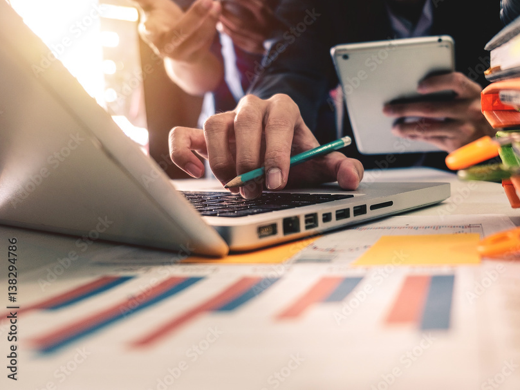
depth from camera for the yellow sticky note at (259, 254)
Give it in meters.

In this image, the depth of the yellow sticky note at (259, 254) is roughly 0.411 meters.

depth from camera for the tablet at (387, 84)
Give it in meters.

In this image, the depth of the tablet at (387, 84) is roughly 0.760 meters.

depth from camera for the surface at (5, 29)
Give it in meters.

In this image, the depth of the surface at (5, 29) is roughly 0.358 meters.

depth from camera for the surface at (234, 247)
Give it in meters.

In this image, the depth of the surface at (234, 247) is roughly 0.409 meters.

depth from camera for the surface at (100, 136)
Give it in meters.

In this image, the depth of the surface at (100, 136) is roughly 0.375 meters.

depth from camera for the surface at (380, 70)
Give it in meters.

In this image, the depth of the surface at (380, 70) is roughly 0.742 meters.

